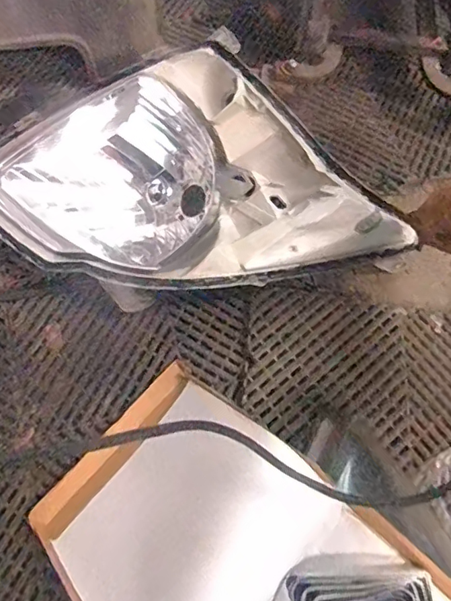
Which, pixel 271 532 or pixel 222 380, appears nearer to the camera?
pixel 271 532

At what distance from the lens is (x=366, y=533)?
1.662ft

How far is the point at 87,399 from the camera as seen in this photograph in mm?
636

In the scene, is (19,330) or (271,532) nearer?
(271,532)

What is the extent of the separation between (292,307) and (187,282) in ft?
0.534

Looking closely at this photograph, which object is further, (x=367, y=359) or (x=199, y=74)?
(x=367, y=359)

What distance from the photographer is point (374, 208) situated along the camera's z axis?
605 millimetres

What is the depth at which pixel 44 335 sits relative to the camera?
64.6 cm

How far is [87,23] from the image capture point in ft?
2.060

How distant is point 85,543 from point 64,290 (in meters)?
0.283

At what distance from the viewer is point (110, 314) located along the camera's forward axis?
658mm

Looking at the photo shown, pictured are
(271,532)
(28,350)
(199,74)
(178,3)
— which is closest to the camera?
(271,532)

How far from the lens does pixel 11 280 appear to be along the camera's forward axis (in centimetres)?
65.6

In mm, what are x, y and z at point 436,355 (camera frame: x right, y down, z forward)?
(265, 62, 680)

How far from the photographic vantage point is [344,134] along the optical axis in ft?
2.446

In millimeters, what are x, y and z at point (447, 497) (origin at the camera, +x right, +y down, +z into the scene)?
(247, 212, 634)

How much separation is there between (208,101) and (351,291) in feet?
1.025

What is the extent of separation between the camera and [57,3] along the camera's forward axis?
0.590m

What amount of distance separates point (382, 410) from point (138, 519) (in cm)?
30.7

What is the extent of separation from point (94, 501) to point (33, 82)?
579mm

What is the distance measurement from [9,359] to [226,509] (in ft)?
1.056

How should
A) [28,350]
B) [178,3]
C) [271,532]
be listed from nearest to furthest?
[271,532] → [28,350] → [178,3]

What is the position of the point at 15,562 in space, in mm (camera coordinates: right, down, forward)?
(-228, 273, 588)
